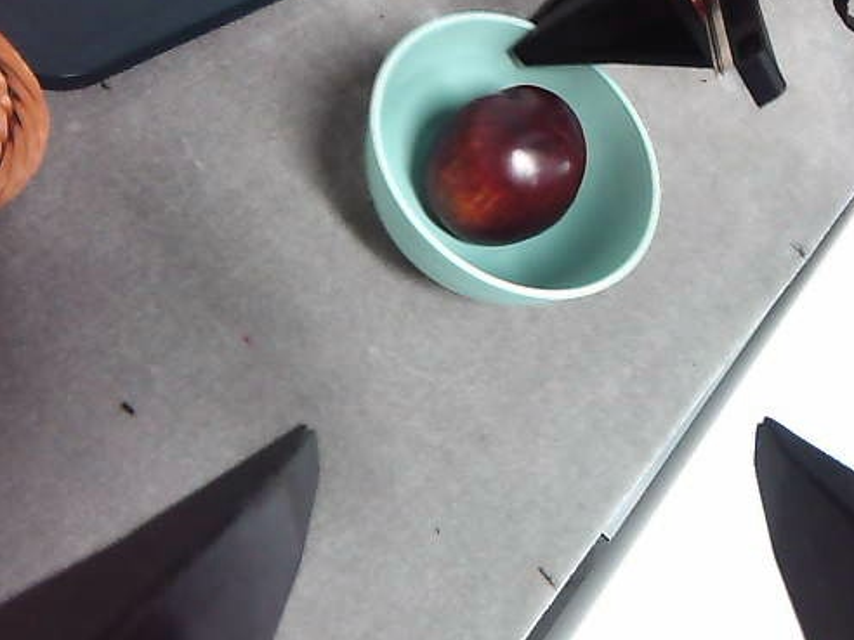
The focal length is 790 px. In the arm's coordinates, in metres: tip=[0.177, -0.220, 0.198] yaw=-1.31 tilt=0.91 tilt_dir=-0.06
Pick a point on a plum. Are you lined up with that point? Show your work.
Plum: at (505, 165)
Where the gripper would land if it went straight down: (346, 571)
Offset right in the image ≈ 0.034 m
Offset up in the image ≈ 0.136 m
Image right, in the arm's axes = (cos(yaw), sin(yaw)) = (cos(-1.31), sin(-1.31)) = (0.258, -0.966)
Image up, in the arm's axes = (-sin(yaw), cos(yaw)) = (0.966, 0.258)
Move = offset right × image right + offset up × image up = 0.034 × (0.258, -0.966) + 0.136 × (0.966, 0.258) = (0.140, 0.002) m
New position = tip + move = (0.177, -0.220) + (0.140, 0.002) = (0.317, -0.218) m
Distance to move = √(0.140² + 0.002²) = 0.140 m
Lined up (within 0.02 m)? 0.140 ≥ 0.02, so no
